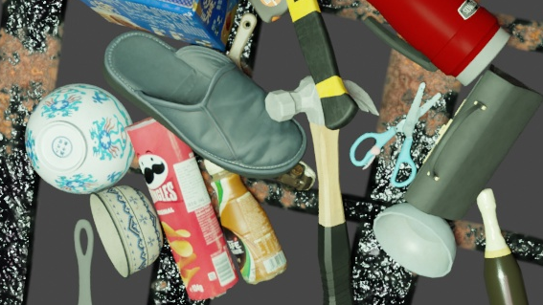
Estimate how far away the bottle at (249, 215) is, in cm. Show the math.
Opposite edges: (208, 160), (258, 283)
Physical size across the view ≈ 16.5 cm
Size in pixels = √((258 − 208)² + (283 − 160)²) = 133 px
Focal length ≈ 880 px
Depth = focal length × physical size / size in pixels = 880 × 16.5 / 133 = 109.2 cm
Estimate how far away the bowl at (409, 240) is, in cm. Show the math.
Opposite edges: (373, 222), (454, 258)
Physical size across the view ≈ 10.6 cm
Size in pixels = √((454 − 373)² + (258 − 222)²) = 89 px
Depth = focal length × physical size / size in pixels = 880 × 10.6 / 89 = 104.8 cm
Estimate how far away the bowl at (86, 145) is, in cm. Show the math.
Opposite edges: (79, 83), (79, 194)
Physical size across the view ≈ 13.9 cm
Size in pixels = 194 − 83 = 111 px
Depth = focal length × physical size / size in pixels = 880 × 13.9 / 111 = 110.2 cm
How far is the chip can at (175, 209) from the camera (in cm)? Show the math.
Opposite edges: (146, 119), (219, 296)
Physical size across the view ≈ 23.8 cm
Size in pixels = √((219 − 146)² + (296 − 119)²) = 191 px
Depth = focal length × physical size / size in pixels = 880 × 23.8 / 191 = 109.7 cm
